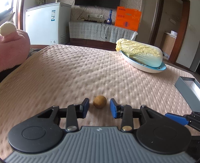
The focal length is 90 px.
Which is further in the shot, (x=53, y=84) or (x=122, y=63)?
(x=122, y=63)

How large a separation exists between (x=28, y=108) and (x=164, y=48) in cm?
360.3

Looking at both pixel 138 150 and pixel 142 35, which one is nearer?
pixel 138 150

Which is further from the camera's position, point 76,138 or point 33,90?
point 33,90

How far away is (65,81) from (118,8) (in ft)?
5.077

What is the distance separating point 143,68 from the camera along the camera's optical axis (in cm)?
28.3

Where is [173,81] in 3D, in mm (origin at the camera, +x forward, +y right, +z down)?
(286, 294, 13)

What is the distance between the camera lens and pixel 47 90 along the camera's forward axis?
0.578ft

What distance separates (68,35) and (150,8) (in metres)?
1.871

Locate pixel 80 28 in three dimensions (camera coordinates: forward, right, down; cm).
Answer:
(146.6, -33.9, -89.1)

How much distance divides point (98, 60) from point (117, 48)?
10.7 cm

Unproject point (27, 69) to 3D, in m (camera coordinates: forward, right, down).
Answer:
(0.218, -0.216, -0.026)

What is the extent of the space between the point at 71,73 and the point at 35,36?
177.5cm

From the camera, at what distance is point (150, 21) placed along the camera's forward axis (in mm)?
1519

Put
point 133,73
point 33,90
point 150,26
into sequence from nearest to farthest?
1. point 33,90
2. point 133,73
3. point 150,26

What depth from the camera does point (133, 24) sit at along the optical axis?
1303 mm

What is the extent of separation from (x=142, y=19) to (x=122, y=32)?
2.286ft

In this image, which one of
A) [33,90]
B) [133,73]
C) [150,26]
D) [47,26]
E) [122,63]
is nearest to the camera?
[33,90]

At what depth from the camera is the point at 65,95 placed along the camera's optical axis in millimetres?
177

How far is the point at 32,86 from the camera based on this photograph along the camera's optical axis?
0.572 feet

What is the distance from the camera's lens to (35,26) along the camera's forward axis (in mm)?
1206

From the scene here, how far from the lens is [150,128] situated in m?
0.054

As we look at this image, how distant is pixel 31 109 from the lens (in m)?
0.130
